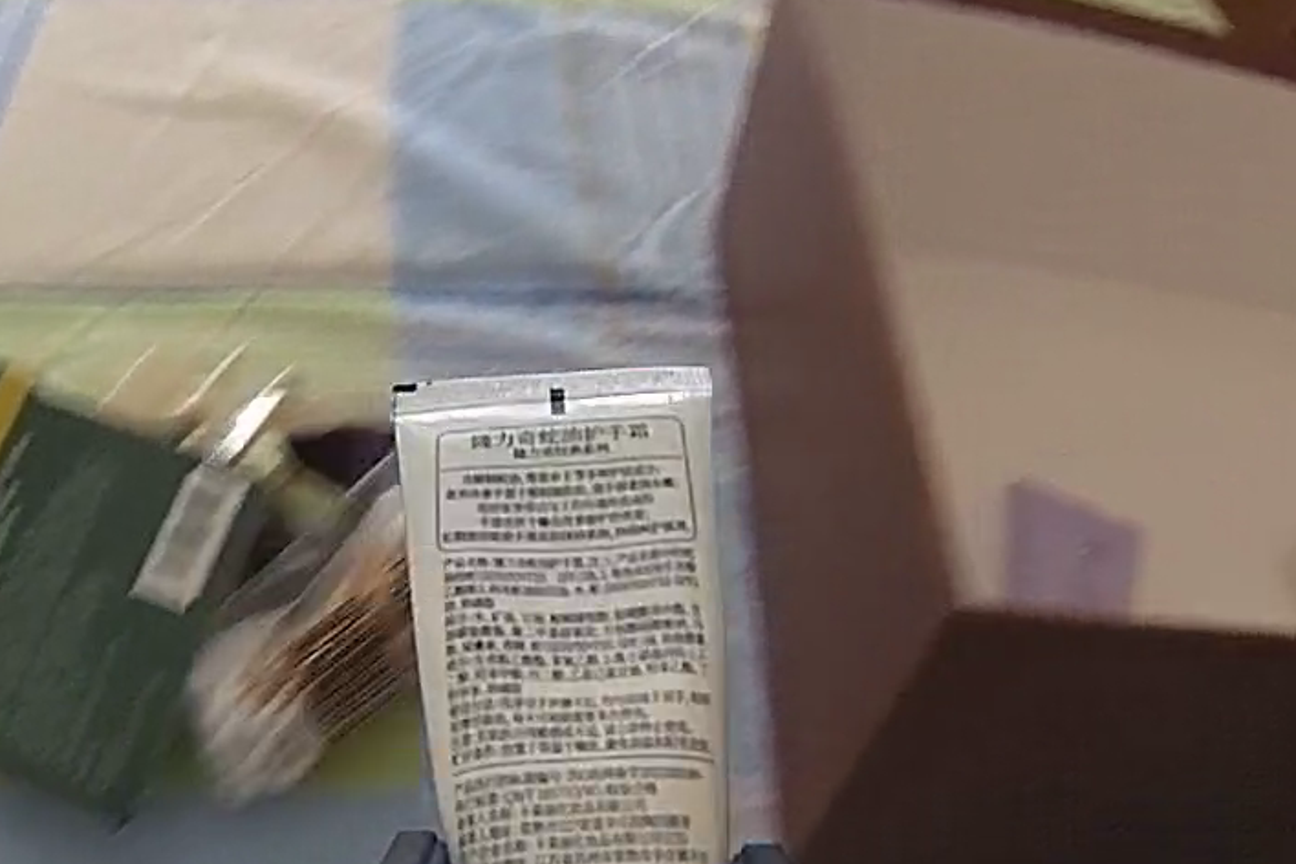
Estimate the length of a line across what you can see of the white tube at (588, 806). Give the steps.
Actual size ≈ 2.9 cm
Edges: (439, 812), (728, 801)
Apparent size = √((728 − 439)² + (812 − 801)²) = 289 px
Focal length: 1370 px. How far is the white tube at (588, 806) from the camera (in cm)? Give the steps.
Distance = focal length × actual size / apparent size = 1370 × 2.9 / 289 = 13.7 cm
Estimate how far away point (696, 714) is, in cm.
13.6
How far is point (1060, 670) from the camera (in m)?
0.245
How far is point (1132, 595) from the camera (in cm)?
39.4
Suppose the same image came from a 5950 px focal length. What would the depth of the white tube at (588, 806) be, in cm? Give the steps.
Distance = focal length × actual size / apparent size = 5950 × 2.9 / 289 = 59.7 cm
